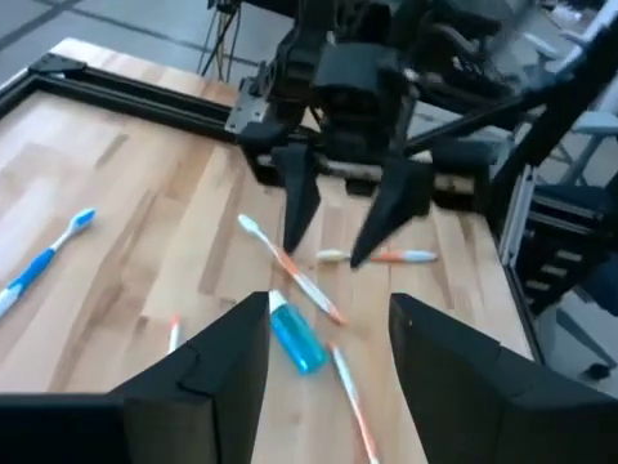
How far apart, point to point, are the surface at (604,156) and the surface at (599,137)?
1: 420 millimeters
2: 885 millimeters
1
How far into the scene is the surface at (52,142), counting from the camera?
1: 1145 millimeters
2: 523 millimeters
2
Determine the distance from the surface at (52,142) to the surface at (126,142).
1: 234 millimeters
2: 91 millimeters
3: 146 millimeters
2
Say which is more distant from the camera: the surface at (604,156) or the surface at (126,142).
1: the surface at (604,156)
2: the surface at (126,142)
1
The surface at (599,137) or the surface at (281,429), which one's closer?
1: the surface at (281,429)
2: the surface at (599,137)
1
